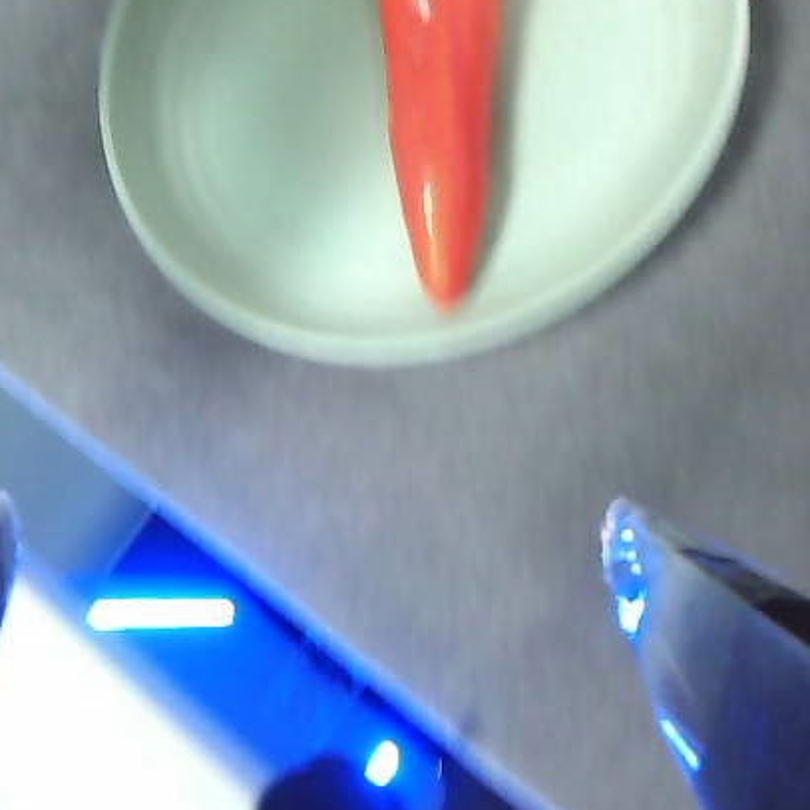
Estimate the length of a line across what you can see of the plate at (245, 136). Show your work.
Physical size ≈ 19.3 cm
Edges: (102, 122), (731, 122)
Size in pixels = 731 - 102 = 629 px
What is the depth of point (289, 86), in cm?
31.1
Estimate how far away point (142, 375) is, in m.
0.311
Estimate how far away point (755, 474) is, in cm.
24.9
